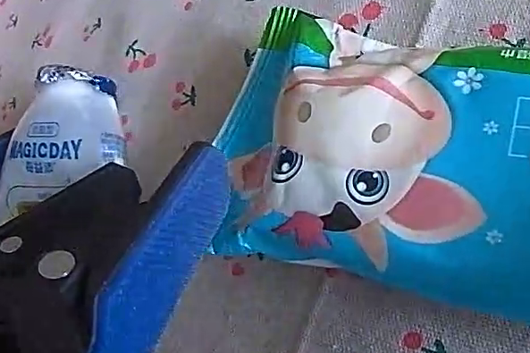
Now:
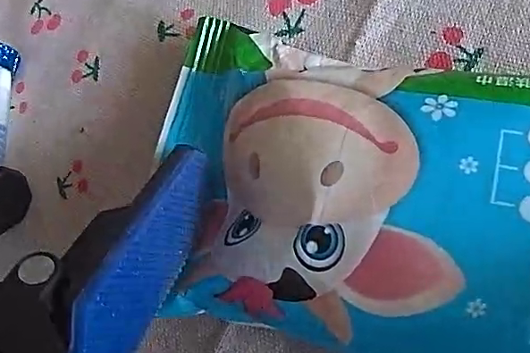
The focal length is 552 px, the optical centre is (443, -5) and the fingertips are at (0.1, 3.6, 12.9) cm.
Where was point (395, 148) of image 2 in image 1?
[432, 115]
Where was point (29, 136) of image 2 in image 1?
[136, 159]
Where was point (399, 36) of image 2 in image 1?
[452, 36]
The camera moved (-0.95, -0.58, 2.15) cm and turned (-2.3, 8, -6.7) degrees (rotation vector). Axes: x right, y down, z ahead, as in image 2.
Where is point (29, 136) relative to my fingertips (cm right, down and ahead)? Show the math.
Same point in image 1: (136, 159)
Lens distortion: too large to triangulate
Estimated depth ≈ 12.3 cm
Right of the camera ≈ -12.1 cm
Down from the camera ≈ 4.1 cm
Offset = (right, down, depth) - fingertips = (-12.1, 4.1, 12.3) - (0.1, 3.6, 12.9) = (-12.2, 0.5, -0.6) cm
Would closing now pinch that exact spot? no
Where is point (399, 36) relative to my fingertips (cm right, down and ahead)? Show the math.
Same point in image 1: (452, 36)
Lens distortion: small
Corrected for the turn = (452, 36) rotated by (2.3, -8, 6.7) degrees = (371, 10)
Disparity in x = 371 - 399 = -28 px
Pixels from centre = 371 - 443 = -72 px
Depth = (focal length · move right - pixels from centre · move ahead) / disparity = (552 · (-0.95) - (-72) · 2.15) / (-28) = (-524.4 - (-154.8)) / (-28) = -369.6 / (-28) = 13.2 cm
Right of the camera = (x - centre x) · depth / focal length = (399 - 443) · 13.2 / 552 = -1.1 cm
Down from the camera = (y - centre y) · depth / focal length = (36 - (-5)) · 13.2 / 552 = 1.0 cm
Offset = (right, down, depth) - fingertips = (-1.1, 1.0, 13.2) - (0.1, 3.6, 12.9) = (-1.2, -2.6, 0.3) cm
Would closing now pinch that exact spot? no
